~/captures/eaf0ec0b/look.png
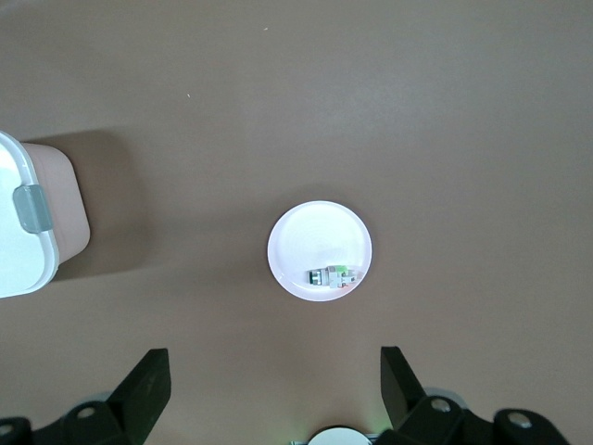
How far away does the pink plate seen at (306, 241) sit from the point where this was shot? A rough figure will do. 65 cm
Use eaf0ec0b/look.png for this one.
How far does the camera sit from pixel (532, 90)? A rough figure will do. 59 cm
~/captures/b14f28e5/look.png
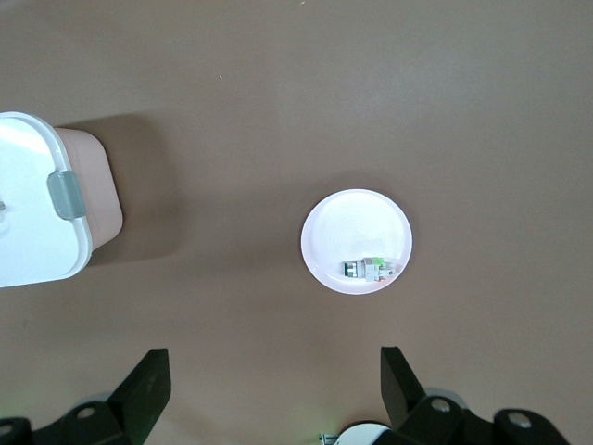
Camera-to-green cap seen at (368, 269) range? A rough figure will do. 61 cm
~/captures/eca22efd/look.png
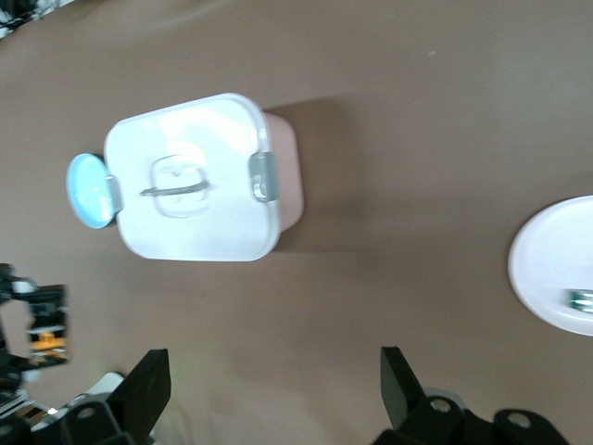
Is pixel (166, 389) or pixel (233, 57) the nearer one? pixel (166, 389)
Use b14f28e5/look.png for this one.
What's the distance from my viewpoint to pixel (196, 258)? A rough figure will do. 66 cm
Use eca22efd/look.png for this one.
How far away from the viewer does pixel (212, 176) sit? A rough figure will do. 52 cm
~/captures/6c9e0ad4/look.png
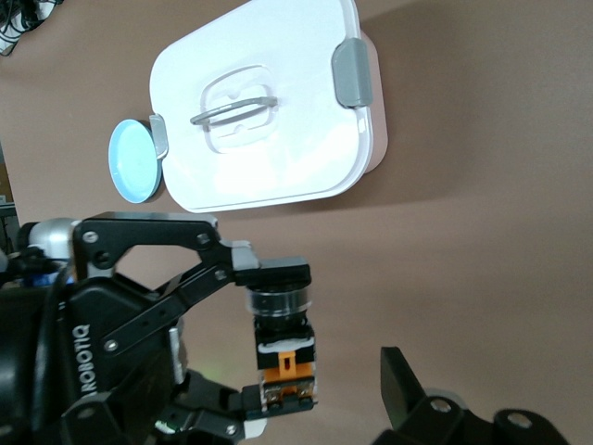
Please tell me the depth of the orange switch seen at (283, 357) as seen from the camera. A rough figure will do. 17 cm
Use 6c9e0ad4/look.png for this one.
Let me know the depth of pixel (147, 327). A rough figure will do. 16 cm
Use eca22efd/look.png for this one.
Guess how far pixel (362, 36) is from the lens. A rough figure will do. 53 cm
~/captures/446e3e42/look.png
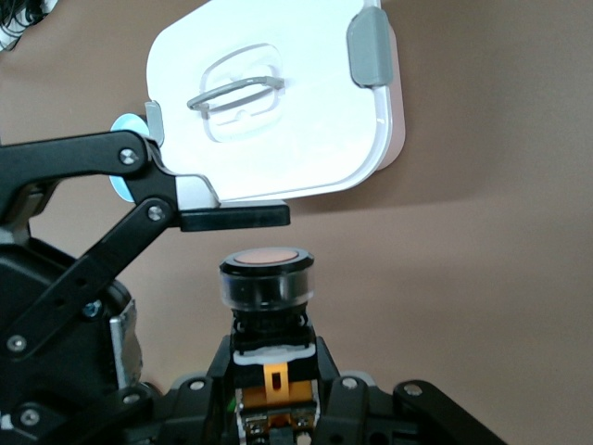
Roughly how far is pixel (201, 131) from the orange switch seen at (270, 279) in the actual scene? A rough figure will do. 36 cm
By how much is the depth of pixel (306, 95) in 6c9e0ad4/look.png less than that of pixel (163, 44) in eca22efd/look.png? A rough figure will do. 31 cm
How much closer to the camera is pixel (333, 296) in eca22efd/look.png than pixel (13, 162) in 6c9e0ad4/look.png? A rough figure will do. 51 cm
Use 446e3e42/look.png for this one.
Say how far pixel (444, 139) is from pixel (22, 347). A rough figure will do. 44 cm
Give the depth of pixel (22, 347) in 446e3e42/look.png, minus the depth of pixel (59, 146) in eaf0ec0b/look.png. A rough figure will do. -52 cm
